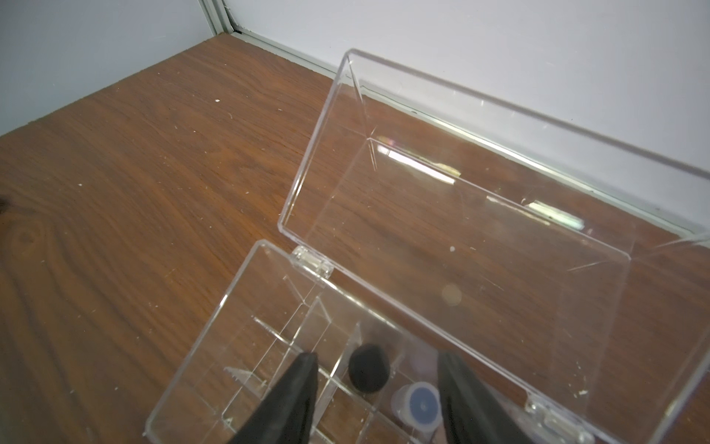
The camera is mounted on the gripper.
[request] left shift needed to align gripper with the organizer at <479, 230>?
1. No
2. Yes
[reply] 1
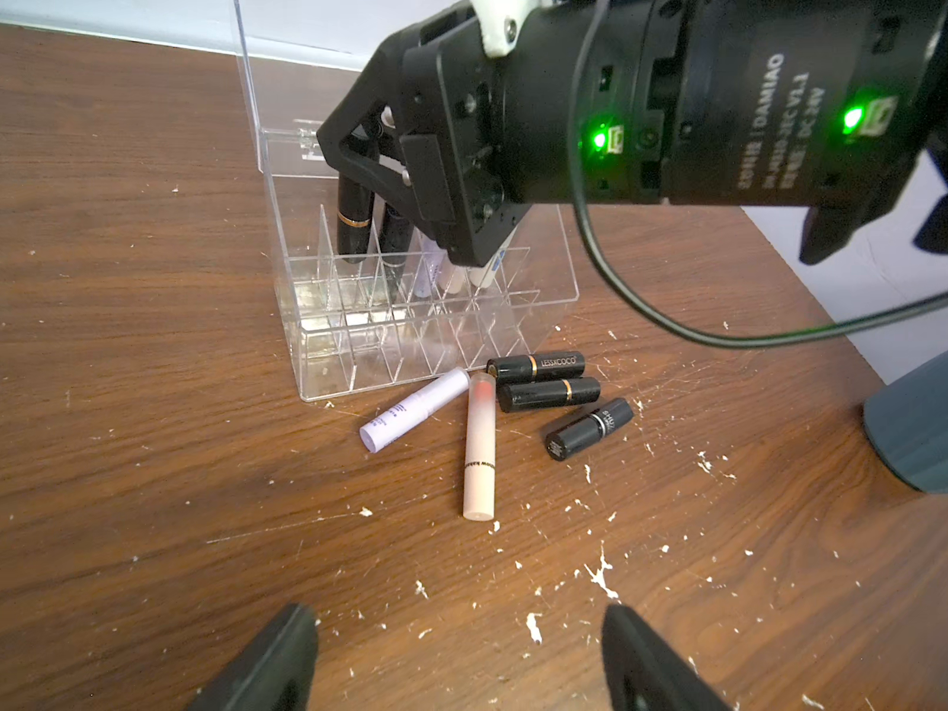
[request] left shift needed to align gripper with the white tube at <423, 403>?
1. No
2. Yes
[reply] 2
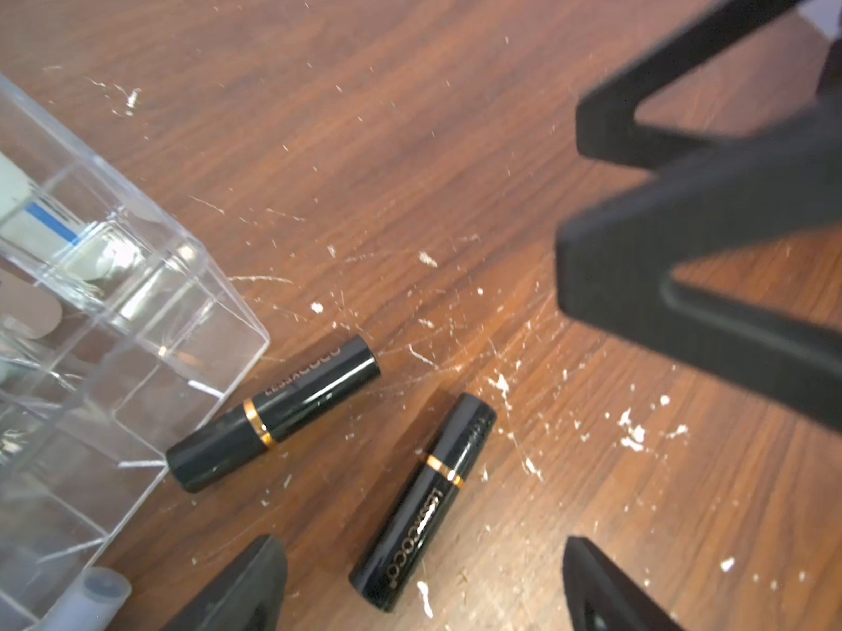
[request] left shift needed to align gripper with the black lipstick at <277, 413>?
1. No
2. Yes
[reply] 2
